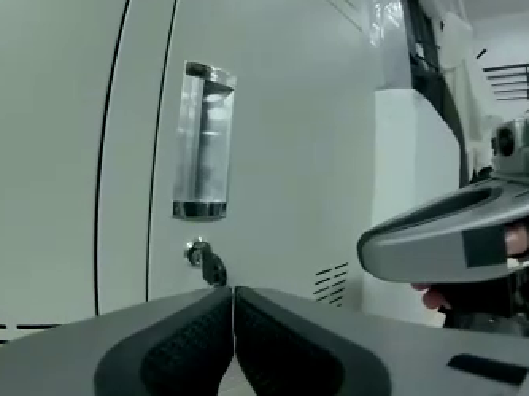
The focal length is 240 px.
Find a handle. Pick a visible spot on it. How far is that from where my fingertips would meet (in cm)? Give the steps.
Where the fingertips would meet: pixel (250, 282), depth ≈ 11.0 cm
Handle: pixel (207, 91), depth ≈ 16.3 cm
Forward = object depth − fingertip depth = 16.3 − 11.0 = 5.3 cm
Right of the fingertips ≈ -2.7 cm
Down from the fingertips ≈ -11.0 cm
Total distance = √(forward² + right² + down²) = √(5.3² + (-2.7)² + (-11.0)²) = 12.5 cm
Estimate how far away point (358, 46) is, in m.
0.29
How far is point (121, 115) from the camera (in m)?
0.13
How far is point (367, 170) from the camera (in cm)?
29.7
